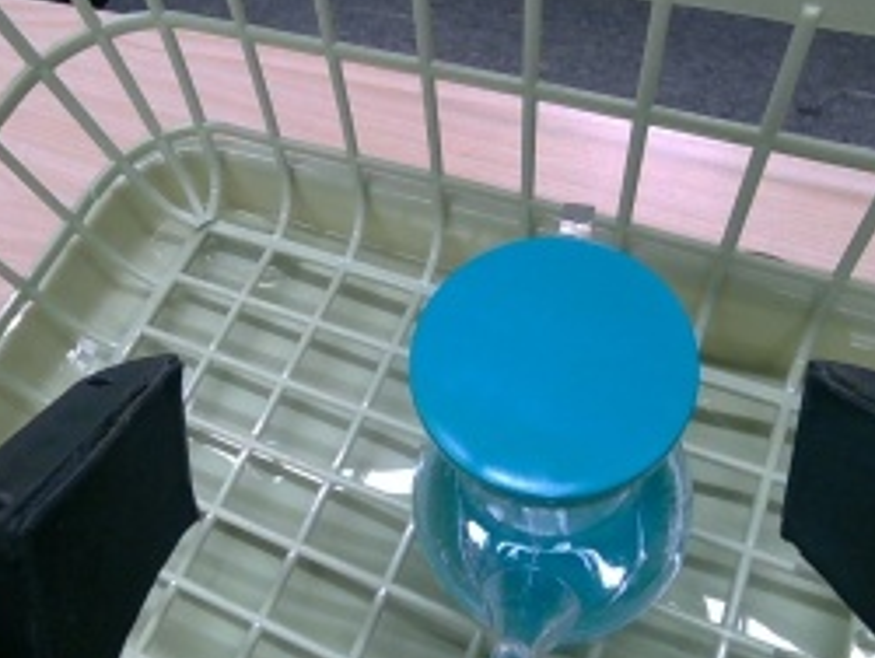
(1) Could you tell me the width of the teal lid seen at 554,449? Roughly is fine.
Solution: About 4 cm.
